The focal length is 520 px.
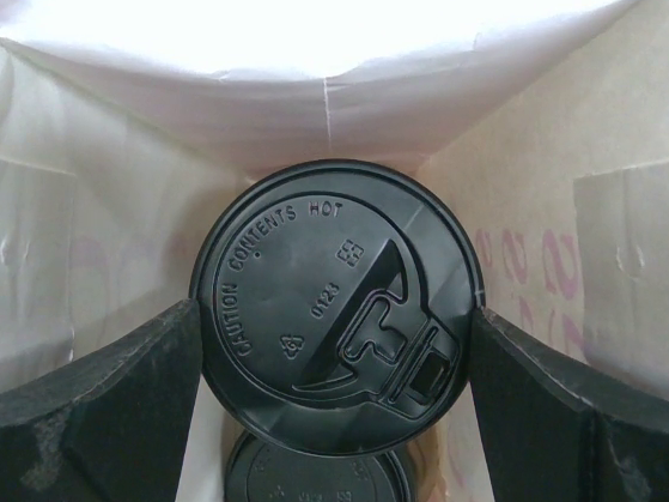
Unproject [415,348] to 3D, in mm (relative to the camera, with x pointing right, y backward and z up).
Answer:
(22, -141, -27)

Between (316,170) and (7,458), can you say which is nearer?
(7,458)

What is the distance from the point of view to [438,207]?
5.74 inches

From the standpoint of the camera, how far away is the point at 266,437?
0.465ft

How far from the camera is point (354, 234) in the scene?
146mm

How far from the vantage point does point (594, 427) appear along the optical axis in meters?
0.072

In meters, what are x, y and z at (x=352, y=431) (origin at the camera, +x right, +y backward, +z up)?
(0.005, -0.139, -0.049)

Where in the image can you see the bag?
[13, 260]

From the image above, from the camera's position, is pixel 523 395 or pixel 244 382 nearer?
pixel 523 395

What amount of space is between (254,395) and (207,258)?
40 mm

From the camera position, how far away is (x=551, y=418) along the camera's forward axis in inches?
3.43

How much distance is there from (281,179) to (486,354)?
0.073m

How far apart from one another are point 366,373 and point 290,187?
0.184ft

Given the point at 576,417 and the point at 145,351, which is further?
the point at 145,351

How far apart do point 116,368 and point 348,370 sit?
6.5 cm

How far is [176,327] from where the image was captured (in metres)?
0.123

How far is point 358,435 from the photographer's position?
139 mm

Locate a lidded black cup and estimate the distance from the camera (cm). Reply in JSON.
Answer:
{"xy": [335, 289], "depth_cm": 14.5}

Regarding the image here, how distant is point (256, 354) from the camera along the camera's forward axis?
143mm
